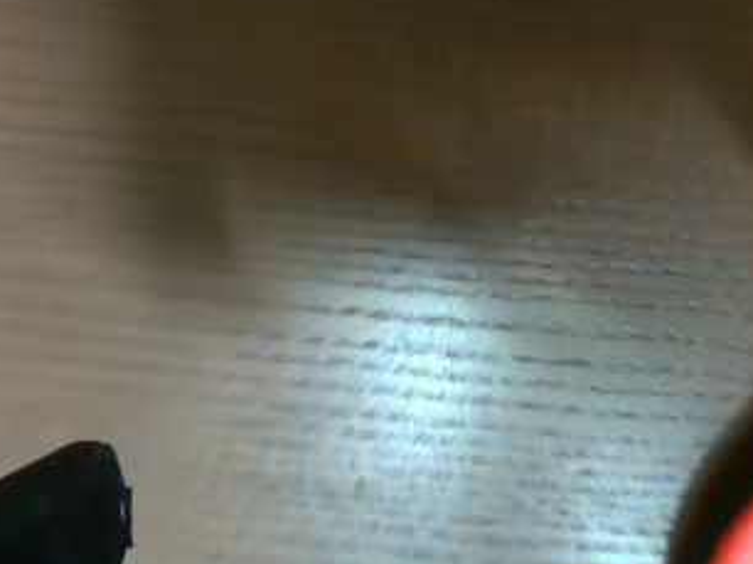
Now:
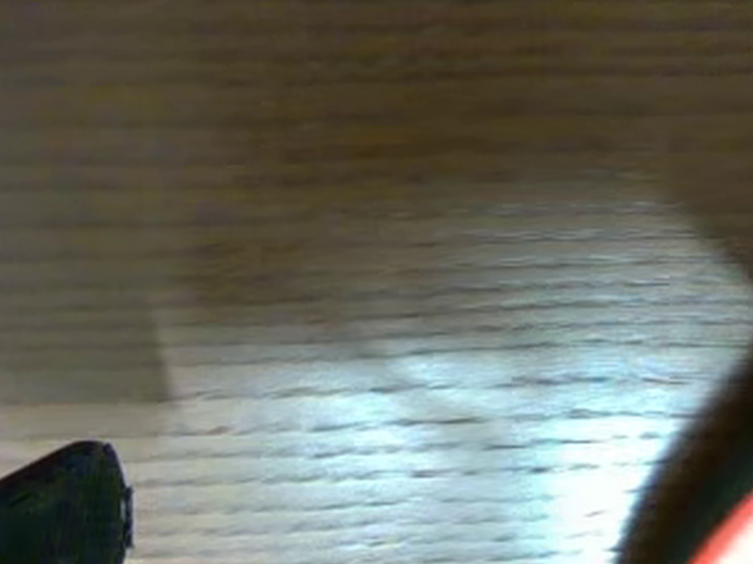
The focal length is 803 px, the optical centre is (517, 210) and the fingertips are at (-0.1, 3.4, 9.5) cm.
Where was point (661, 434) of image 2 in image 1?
[735, 396]
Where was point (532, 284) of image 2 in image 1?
[645, 252]
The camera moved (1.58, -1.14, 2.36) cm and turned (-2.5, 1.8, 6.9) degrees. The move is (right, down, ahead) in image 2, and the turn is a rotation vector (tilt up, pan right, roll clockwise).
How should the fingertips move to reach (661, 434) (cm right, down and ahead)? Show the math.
Match in image 1: (735, 396)
Lens distortion: small
With the camera's turn undone = (735, 396) rotated by (2.5, -1.8, -6.9) degrees = (725, 333)
Shift in y = 333 − 434 = -101 px
Pixels from centre = 333 − 210 = 123 px
Depth = (focal length × move down − pixels from centre × move ahead) / shift = (803 × (-1.14) − 123 × 2.36) / (-101) = (-915.42 − 290.28) / (-101) = -1205.7 / (-101) = 11.9 cm
Right of the camera = (x − centre x) × depth / focal length = (661 − 517) × 11.9 / 803 = 2.1 cm
Down from the camera = (y − centre y) × depth / focal length = (434 − 210) × 11.9 / 803 = 3.3 cm
From the fingertips = (right, down, depth) − fingertips = (2.1, 3.3, 11.9) − (-0.1, 3.4, 9.5) = (2.2, -0.1, 2.4) cm
Between the fingers? no
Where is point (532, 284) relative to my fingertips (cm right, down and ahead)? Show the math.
Match in image 1: (645, 252)
Lens distortion: small
With the camera's turn undone = (645, 252) rotated by (2.5, -1.8, -6.9) degrees = (621, 203)
Shift in x = 621 − 532 = 89 px
Pixels from centre = 621 − 517 = 104 px
Depth = (focal length × move right − pixels from centre × move ahead) / shift = (803 × 1.58 − 104 × 2.36) / 89 = (1268.74 − 245.44) / 89 = 1023.3 / 89 = 11.5 cm
Right of the camera = (x − centre x) × depth / focal length = (532 − 517) × 11.5 / 803 = 0.2 cm
Down from the camera = (y − centre y) × depth / focal length = (284 − 210) × 11.5 / 803 = 1.1 cm
From the fingertips = (right, down, depth) − fingertips = (0.2, 1.1, 11.5) − (-0.1, 3.4, 9.5) = (0.3, -2.3, 2.0) cm
Between the fingers? no
